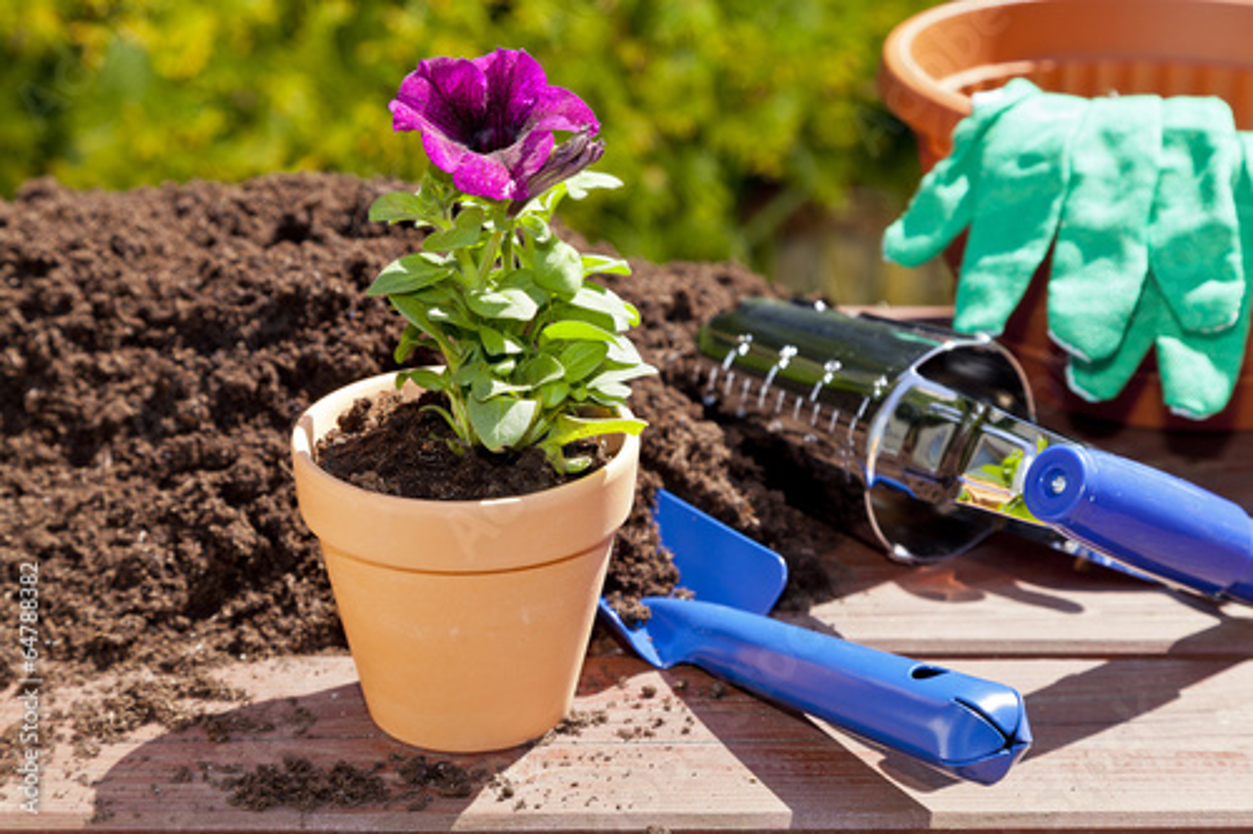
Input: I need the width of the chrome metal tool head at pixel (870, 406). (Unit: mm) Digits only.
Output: 71
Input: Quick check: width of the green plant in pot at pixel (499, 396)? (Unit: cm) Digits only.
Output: 11.2
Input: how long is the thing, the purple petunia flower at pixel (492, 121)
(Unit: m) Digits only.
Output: 0.071
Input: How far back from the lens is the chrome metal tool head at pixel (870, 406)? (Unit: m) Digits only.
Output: 0.813
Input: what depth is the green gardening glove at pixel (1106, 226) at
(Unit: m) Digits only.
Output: 0.833
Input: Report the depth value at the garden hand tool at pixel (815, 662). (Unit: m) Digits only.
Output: 0.698
